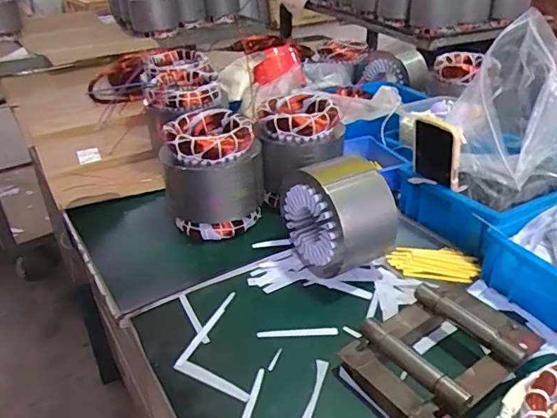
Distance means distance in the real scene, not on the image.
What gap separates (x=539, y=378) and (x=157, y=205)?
26.61 inches

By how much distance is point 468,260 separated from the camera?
2.334 ft

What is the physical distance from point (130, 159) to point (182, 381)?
0.602 meters

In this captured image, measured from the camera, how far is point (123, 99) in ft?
4.236

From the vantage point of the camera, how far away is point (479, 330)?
21.47 inches

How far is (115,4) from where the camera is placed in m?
1.988

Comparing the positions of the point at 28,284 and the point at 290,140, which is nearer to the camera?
the point at 290,140

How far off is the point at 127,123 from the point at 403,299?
32.36 inches

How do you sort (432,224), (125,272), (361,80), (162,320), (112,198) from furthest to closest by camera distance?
(361,80) → (112,198) → (432,224) → (125,272) → (162,320)

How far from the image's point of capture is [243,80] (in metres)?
1.086

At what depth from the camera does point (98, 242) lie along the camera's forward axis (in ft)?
2.570

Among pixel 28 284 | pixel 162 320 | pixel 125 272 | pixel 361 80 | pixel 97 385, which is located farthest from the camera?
pixel 28 284

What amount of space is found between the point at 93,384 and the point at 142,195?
917 mm

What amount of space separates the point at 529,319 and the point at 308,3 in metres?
2.135

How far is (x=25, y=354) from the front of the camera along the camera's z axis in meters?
1.616

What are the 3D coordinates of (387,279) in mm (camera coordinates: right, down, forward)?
(154, 99, 688)

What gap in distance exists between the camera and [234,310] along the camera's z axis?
64.5 centimetres

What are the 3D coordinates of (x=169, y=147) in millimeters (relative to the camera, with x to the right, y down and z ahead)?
(-161, -90, 726)

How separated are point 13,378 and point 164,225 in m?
1.113

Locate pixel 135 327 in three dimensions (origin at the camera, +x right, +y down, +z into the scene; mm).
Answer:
(-183, 152, 633)

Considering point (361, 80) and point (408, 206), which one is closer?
point (408, 206)

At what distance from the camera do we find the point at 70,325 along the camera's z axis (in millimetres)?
1679

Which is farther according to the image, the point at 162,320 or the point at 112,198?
the point at 112,198
